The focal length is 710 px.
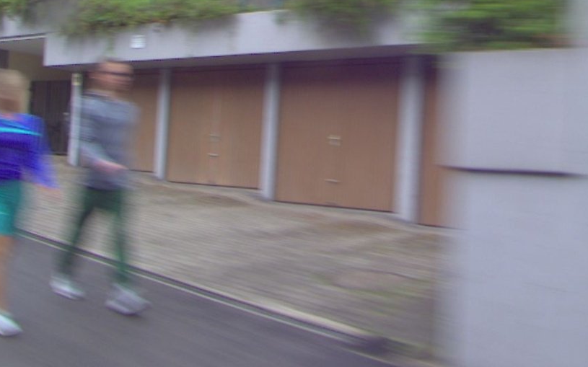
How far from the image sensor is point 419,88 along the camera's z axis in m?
11.0

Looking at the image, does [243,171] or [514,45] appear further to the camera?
[243,171]

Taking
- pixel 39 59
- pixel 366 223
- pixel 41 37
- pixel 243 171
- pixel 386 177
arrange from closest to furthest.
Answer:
pixel 366 223 → pixel 386 177 → pixel 243 171 → pixel 41 37 → pixel 39 59

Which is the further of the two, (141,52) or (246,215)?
(141,52)

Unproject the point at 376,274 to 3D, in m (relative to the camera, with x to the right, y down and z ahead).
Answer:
(0.83, 0.87, 7.07)

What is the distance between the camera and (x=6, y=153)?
204 inches

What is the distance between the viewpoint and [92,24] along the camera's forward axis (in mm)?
15158

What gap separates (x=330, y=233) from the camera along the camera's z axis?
9740mm

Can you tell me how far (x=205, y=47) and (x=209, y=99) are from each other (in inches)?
51.3

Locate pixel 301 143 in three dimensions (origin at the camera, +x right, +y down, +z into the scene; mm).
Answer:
(150, -680, 12605)

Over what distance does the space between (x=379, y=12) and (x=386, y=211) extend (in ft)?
10.00

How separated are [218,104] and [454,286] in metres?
8.38

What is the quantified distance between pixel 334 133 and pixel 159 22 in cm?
414

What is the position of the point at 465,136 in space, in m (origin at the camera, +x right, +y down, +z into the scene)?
(1.03, -0.27, 4.18)

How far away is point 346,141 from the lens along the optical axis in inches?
472

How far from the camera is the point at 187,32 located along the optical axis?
13.5m

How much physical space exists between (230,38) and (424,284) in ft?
24.1

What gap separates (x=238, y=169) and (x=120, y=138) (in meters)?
8.01

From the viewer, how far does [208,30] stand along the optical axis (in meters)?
13.2

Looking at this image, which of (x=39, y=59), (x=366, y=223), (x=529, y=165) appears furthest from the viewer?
(x=39, y=59)

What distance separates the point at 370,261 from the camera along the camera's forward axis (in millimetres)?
7746

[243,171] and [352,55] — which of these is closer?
[352,55]

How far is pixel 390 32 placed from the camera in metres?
10.5
